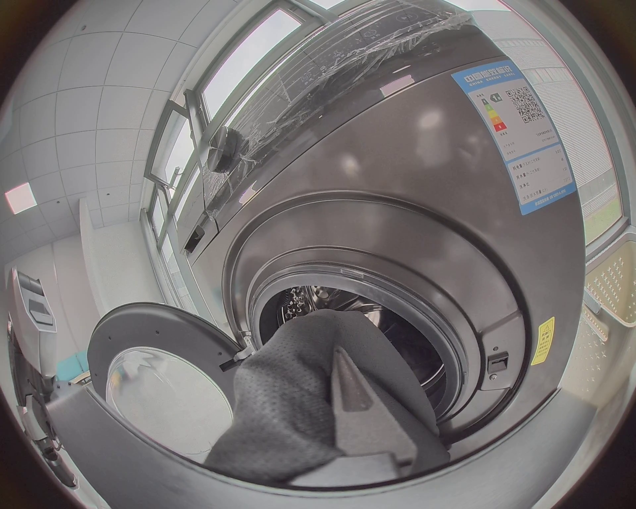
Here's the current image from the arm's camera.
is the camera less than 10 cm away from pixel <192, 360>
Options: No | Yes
No
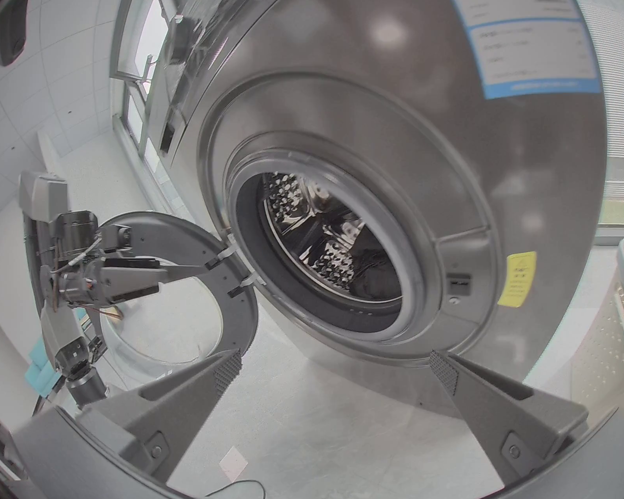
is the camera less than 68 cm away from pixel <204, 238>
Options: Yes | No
Yes
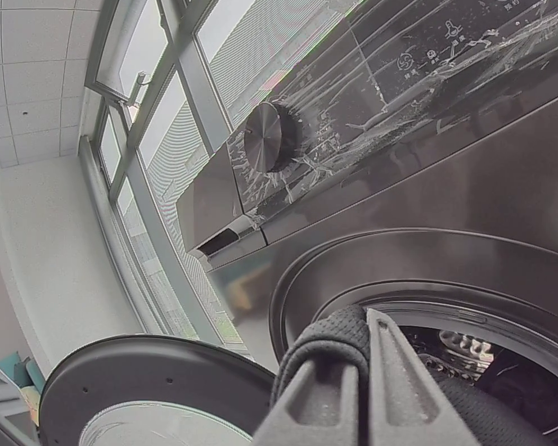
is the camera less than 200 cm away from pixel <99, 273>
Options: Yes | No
No
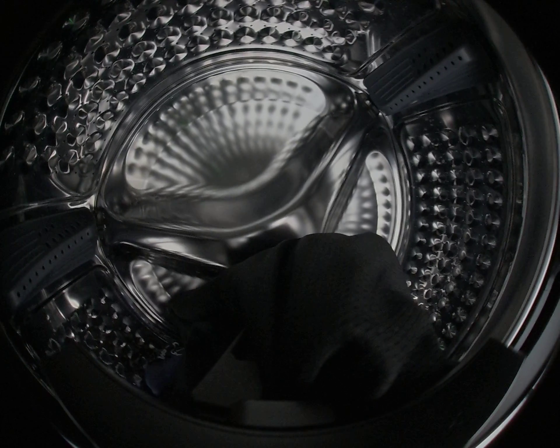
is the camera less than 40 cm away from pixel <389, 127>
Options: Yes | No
Yes
